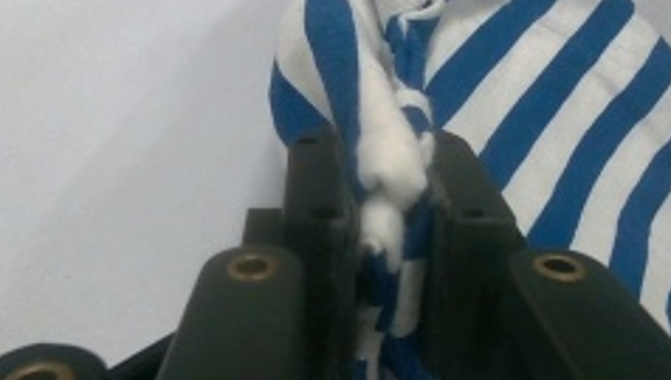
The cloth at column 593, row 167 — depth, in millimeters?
153 mm
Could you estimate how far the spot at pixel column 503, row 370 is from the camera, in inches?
3.3 in
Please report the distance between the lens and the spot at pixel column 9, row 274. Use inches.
5.3 in
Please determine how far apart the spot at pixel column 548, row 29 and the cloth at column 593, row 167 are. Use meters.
0.036 m
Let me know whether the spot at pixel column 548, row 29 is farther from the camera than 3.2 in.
yes
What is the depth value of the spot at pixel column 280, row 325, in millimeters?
67 mm
